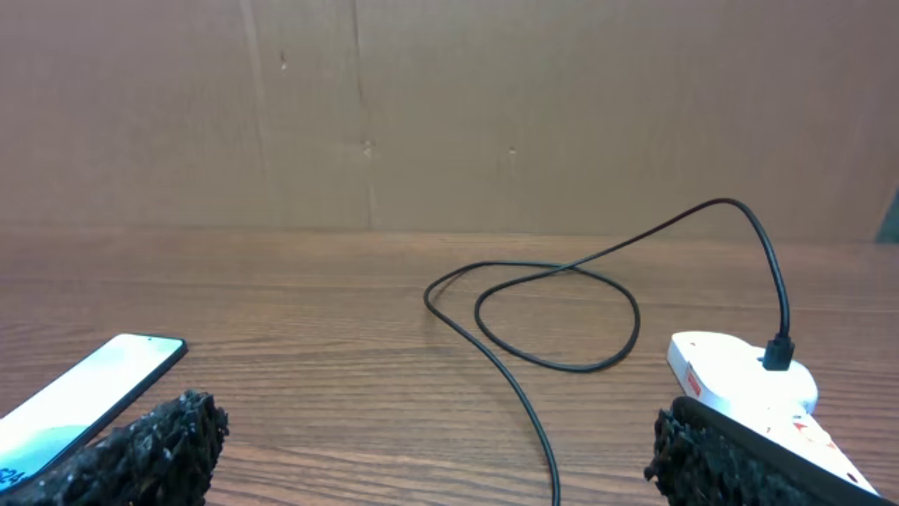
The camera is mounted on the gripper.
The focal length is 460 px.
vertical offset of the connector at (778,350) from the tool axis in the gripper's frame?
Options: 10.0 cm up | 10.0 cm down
10.0 cm down
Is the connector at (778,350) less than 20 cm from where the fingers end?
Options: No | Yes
No
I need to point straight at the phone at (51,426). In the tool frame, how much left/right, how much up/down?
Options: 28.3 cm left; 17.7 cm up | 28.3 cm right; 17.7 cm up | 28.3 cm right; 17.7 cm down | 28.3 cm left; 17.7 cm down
28.3 cm left; 17.7 cm down
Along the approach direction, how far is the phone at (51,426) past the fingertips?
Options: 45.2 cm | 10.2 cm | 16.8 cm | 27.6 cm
16.8 cm
